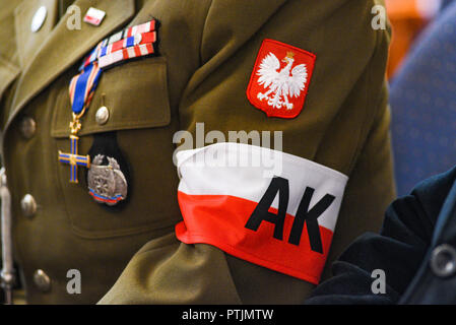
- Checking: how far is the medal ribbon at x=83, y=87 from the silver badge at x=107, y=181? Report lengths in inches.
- 3.8 inches
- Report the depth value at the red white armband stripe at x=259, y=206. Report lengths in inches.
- 31.6 inches
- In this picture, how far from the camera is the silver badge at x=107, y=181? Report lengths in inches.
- 34.0 inches
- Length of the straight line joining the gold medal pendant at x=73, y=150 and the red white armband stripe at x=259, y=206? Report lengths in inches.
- 8.1 inches
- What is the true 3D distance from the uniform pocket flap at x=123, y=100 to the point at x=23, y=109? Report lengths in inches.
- 5.0 inches
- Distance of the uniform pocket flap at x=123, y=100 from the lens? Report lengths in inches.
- 33.5 inches
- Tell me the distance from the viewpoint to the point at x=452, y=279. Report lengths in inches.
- 27.9 inches
